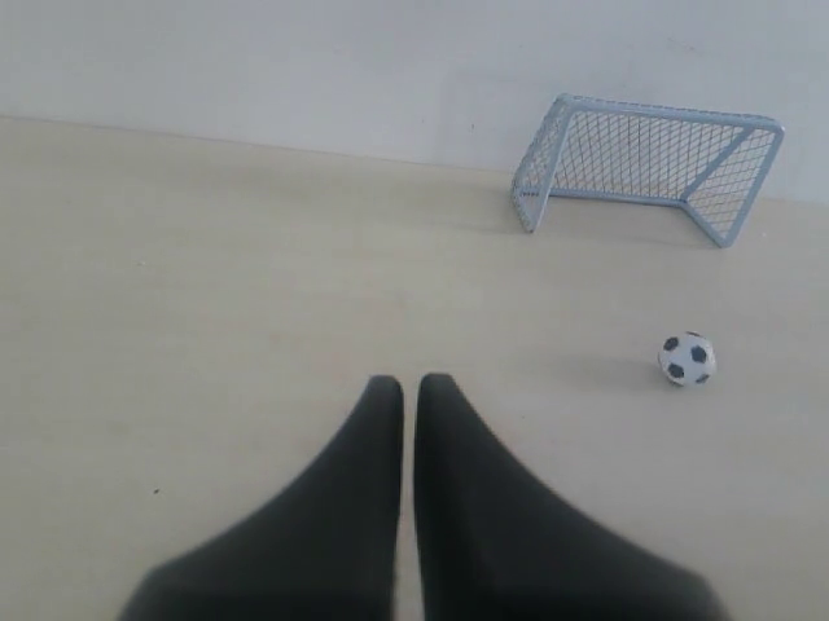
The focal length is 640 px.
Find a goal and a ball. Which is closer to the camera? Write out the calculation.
Goal: pixel (647, 161), depth: about 67.5 cm
Ball: pixel (687, 359), depth: about 41.5 cm
Compare the depths: 41.5 < 67.5
Answer: ball
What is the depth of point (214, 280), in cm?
47.4
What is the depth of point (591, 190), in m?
0.677
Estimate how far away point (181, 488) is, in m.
0.323
